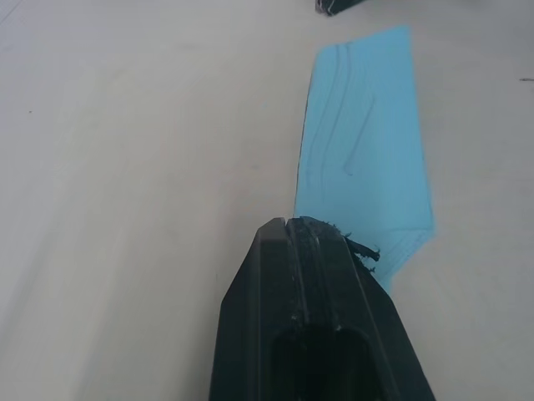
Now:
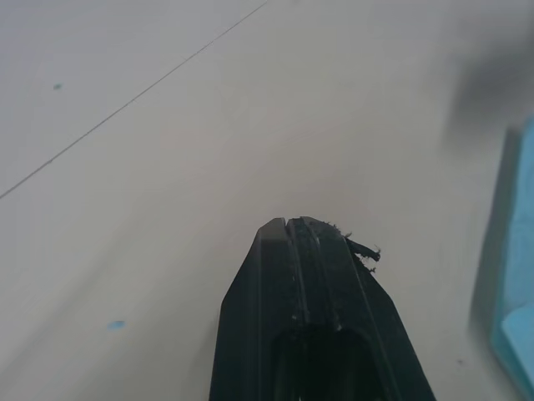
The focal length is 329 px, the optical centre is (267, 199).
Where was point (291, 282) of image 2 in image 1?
on the gripper
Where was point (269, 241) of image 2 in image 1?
on the gripper
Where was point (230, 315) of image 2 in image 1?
on the gripper
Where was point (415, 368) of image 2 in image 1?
on the gripper
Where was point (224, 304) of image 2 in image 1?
on the gripper
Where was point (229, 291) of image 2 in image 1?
on the gripper
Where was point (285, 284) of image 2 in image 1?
on the gripper
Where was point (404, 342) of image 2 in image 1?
on the gripper
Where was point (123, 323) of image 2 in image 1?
out of view
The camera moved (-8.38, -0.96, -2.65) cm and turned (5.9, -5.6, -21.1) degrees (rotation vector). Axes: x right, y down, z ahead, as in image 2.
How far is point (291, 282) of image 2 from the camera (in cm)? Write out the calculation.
In image 1: it moves with the camera, so can't triangulate
Estimated depth ≈ 6.3 cm
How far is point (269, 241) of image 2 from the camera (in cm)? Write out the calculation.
In image 1: it moves with the camera, so can't triangulate
Estimated depth ≈ 7.3 cm
